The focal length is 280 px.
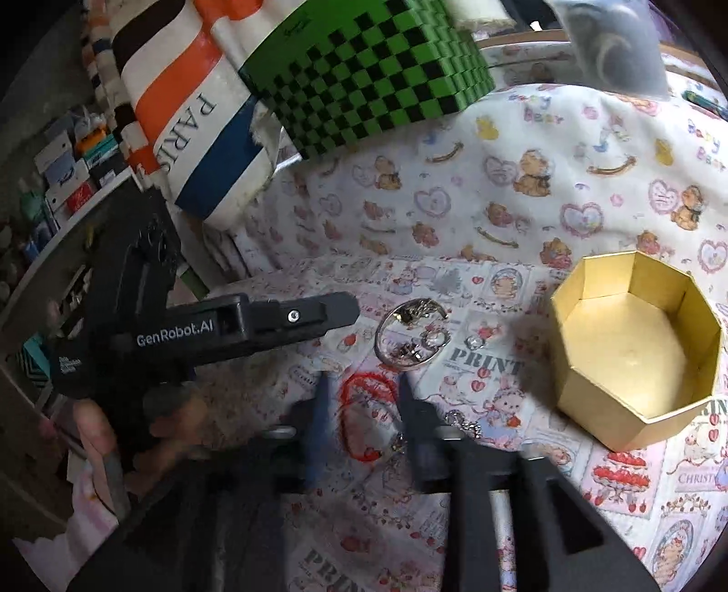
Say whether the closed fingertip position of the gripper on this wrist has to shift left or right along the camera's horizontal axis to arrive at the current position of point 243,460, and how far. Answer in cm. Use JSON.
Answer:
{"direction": "left", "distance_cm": 3.6}

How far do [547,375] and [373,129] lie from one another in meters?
0.211

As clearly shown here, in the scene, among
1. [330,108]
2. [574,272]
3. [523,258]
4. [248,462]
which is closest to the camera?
[248,462]

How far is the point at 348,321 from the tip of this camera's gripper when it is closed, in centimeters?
3.6

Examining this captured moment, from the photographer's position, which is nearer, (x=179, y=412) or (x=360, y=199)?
(x=179, y=412)

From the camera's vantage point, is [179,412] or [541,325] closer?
[179,412]

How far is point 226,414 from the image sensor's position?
0.234 metres

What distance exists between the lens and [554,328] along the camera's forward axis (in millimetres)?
132

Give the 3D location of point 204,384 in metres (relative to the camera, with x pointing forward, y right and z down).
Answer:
(0.289, -0.193, 0.093)

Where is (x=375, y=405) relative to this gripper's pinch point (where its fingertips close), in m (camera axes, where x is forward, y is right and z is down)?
(0.053, 0.006, 0.030)

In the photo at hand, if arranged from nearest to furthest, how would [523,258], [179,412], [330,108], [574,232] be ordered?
1. [179,412]
2. [574,232]
3. [330,108]
4. [523,258]

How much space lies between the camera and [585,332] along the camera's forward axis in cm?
14.3

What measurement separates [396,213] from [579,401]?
0.230 m

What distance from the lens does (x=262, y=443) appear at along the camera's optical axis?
7.4cm

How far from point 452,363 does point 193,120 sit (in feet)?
1.338

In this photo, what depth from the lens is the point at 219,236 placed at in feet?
1.835

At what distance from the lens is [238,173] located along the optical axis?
0.320m

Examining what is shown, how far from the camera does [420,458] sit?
0.222 ft

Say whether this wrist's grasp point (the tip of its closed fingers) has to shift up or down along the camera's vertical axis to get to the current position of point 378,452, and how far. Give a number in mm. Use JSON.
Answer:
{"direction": "down", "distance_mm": 52}

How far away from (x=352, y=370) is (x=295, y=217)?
9.94 inches

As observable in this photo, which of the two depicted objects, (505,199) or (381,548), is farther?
(505,199)

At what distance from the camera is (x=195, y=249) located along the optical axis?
1199mm

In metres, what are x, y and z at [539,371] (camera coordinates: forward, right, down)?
(0.145, 0.108, 0.040)

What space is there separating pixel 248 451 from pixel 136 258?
10.4cm

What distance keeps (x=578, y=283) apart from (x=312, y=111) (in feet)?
0.809

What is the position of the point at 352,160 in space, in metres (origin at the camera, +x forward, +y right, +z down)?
(0.246, -0.012, -0.142)

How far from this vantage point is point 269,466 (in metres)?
0.065
